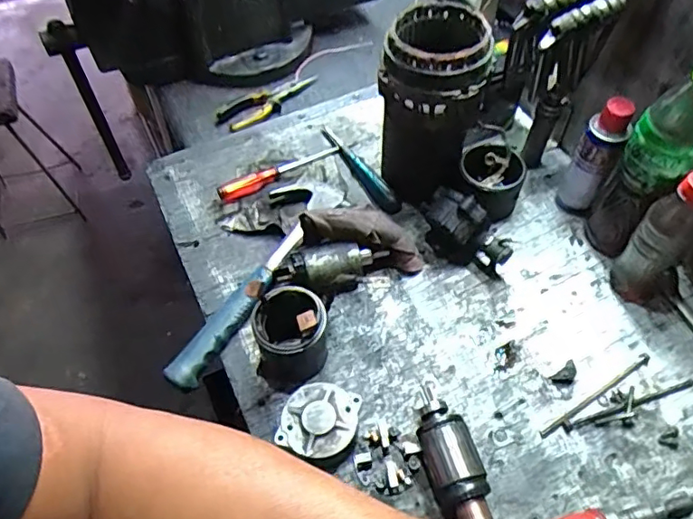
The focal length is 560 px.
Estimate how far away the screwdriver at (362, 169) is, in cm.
82.0
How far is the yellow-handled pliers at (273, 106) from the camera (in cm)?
94.3
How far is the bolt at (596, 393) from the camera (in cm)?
62.7
